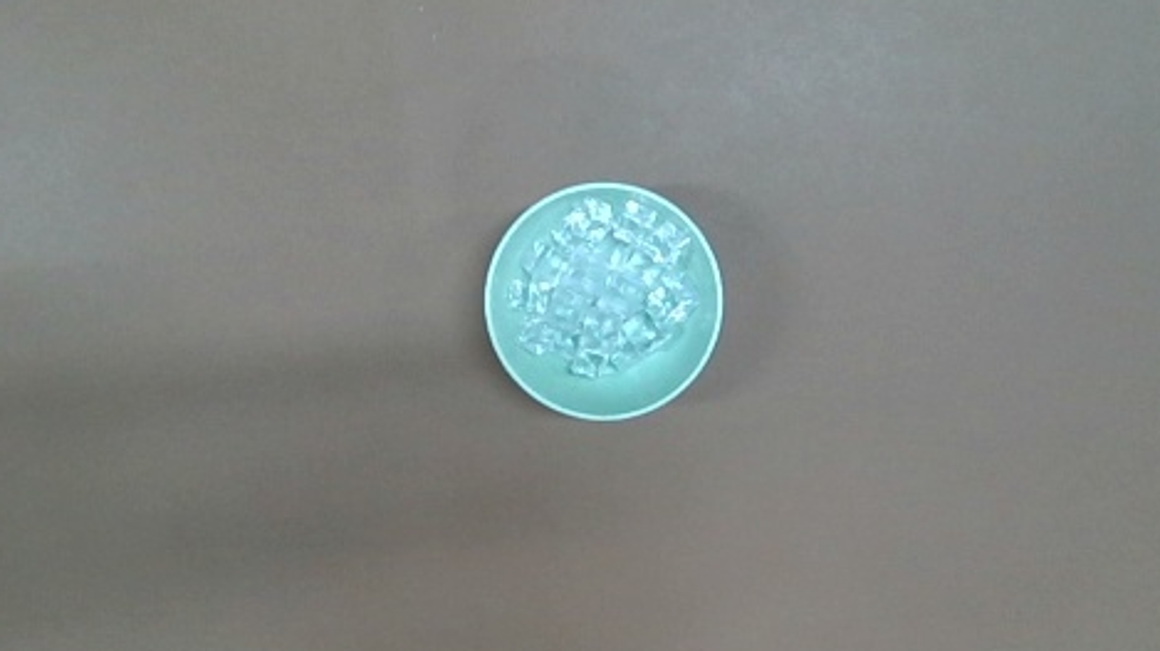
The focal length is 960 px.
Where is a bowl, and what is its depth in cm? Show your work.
Pixel: (641, 387)
Edges: (604, 184), (604, 419)
Apparent size = 419 − 184 = 235 px
Actual size ≈ 13.5 cm
Distance = focal length × actual size ÷ apparent size = 960 × 13.5 ÷ 235 = 55.1 cm
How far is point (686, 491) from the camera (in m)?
0.615
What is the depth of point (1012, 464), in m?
0.606
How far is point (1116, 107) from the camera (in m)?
0.555
